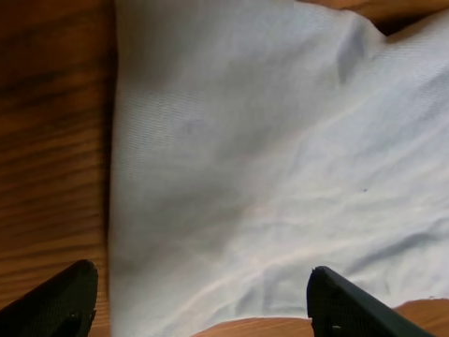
What is the projected distance from the fingertips to the cloth at pixel 279,168 along the approach direction, in inches? No need to be exact. Digits only.
Answer: 2
The cloth at pixel 279,168 - up or down from the gripper's centerline in the wrist image?
Answer: up
Do I correct left or right to get aligned with the cloth at pixel 279,168?
Answer: right
